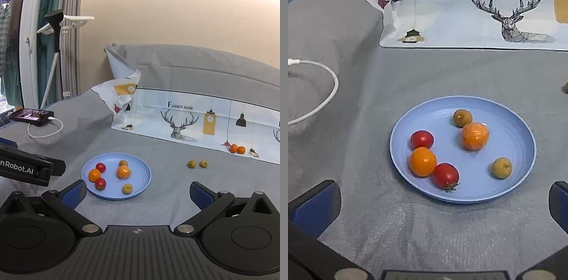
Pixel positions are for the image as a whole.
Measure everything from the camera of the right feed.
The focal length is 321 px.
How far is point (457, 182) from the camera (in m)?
0.388
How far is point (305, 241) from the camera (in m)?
0.072
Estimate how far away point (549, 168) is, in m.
0.418
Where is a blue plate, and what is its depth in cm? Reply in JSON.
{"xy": [506, 189], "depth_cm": 38.1}
